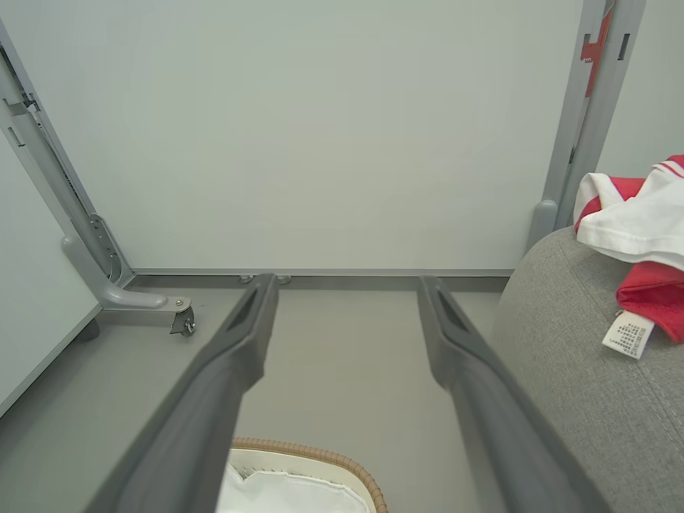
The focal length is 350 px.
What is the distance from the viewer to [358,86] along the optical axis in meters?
0.599

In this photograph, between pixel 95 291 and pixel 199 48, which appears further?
pixel 95 291

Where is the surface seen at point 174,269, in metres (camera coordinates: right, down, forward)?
(-0.405, 0.031, 0.846)

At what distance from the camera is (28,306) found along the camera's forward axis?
607 millimetres

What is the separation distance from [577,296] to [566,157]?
14.23 inches

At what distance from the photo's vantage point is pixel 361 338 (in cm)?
75.5

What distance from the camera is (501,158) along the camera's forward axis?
62.0cm

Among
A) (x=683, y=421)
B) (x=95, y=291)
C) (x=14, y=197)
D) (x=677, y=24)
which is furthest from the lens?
(x=95, y=291)

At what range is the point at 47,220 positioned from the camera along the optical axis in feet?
2.160

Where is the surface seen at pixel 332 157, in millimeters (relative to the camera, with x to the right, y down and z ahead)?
(-18, -181, 662)

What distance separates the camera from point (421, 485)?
47.4 centimetres

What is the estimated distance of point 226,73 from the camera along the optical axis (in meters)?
0.612

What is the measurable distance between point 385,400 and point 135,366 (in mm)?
547

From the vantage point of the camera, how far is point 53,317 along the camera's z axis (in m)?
0.650

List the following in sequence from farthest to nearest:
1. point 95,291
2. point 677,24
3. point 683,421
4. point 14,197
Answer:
point 95,291 → point 14,197 → point 677,24 → point 683,421

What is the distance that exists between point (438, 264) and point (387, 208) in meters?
0.164

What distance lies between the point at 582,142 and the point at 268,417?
0.702 metres

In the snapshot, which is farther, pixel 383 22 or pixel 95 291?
pixel 95 291

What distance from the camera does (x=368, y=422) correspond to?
1.884ft

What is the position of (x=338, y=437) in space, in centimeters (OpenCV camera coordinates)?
(-0.5, 29.7, 55.6)

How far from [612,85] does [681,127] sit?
12.8 centimetres

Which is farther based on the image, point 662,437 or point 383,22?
point 383,22

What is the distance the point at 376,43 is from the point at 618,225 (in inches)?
17.34
